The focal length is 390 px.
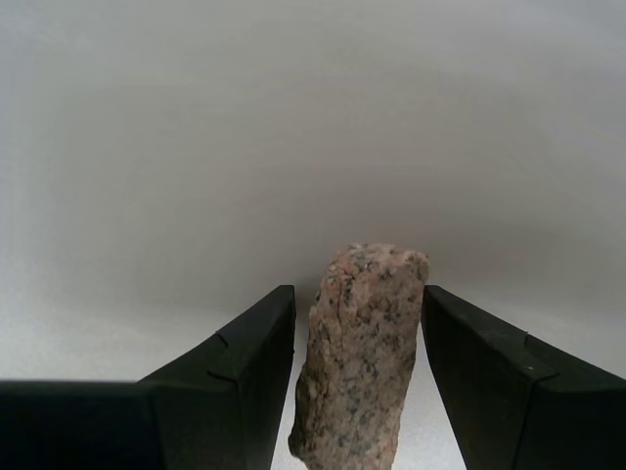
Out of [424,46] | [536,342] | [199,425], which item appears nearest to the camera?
[199,425]

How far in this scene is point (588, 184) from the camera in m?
0.121

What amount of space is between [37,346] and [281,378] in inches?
3.19

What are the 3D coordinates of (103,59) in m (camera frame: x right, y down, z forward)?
(-0.063, -0.052, 0.111)

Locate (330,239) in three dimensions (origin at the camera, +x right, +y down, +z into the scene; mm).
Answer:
(3, 0, 117)

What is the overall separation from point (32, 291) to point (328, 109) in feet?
0.338

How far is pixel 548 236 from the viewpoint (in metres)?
0.121

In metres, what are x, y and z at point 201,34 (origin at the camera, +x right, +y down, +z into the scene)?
(-0.035, -0.060, 0.112)

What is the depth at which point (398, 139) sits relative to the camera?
0.117 metres

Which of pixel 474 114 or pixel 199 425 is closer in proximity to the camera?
pixel 199 425

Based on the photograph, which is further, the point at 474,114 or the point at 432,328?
the point at 474,114

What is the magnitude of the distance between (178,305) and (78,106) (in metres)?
0.065

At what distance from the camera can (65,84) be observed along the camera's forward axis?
0.362 ft

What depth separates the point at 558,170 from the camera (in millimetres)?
120

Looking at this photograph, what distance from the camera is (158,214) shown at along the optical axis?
0.114 m

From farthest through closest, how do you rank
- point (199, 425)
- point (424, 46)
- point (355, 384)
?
point (424, 46)
point (355, 384)
point (199, 425)

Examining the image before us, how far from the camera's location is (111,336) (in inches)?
4.54

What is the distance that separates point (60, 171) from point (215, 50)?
0.189 ft

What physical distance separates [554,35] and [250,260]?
11.6 cm

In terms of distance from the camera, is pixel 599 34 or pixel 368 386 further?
pixel 599 34

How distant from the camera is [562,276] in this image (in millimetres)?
122

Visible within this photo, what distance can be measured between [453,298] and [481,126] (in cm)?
5.7

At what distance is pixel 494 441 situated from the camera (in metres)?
0.068
